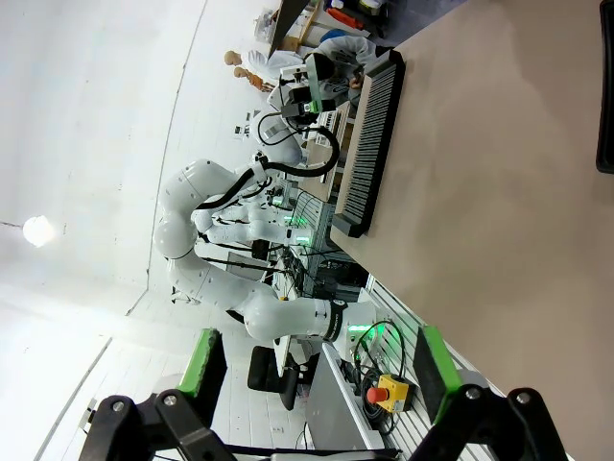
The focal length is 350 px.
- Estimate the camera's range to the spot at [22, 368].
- 239 centimeters.
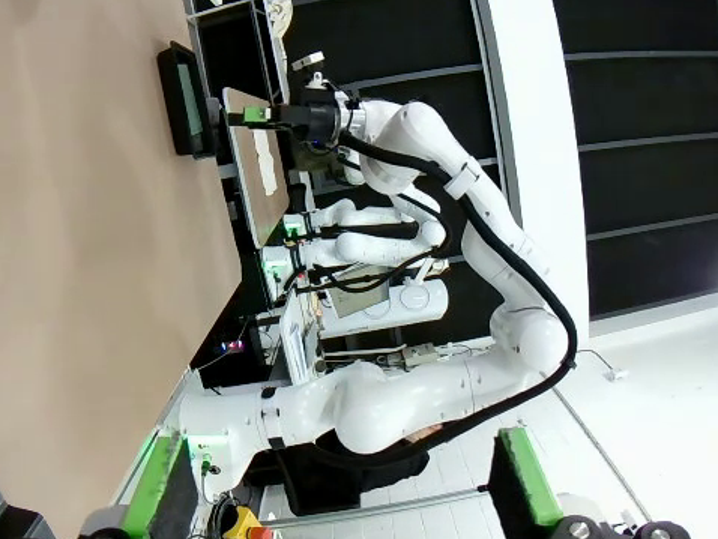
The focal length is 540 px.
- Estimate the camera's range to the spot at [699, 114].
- 460 centimeters.
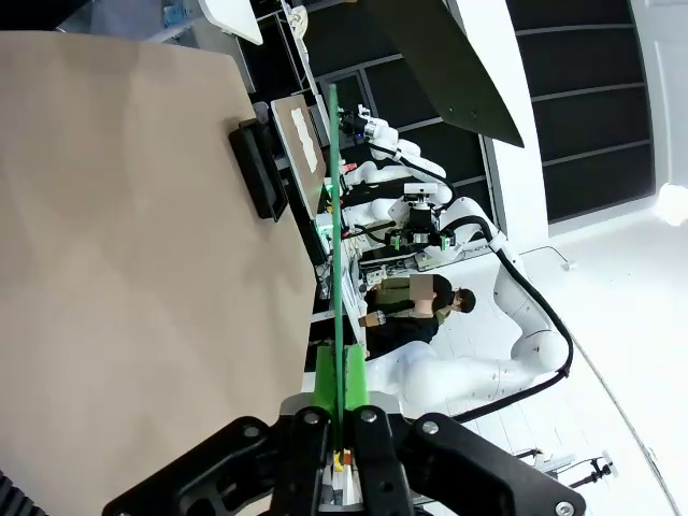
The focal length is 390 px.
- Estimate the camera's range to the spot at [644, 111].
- 402 centimeters.
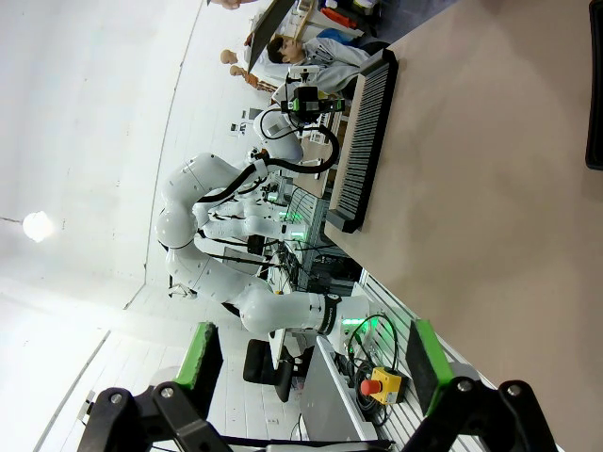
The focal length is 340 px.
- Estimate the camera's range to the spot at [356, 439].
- 80 centimeters.
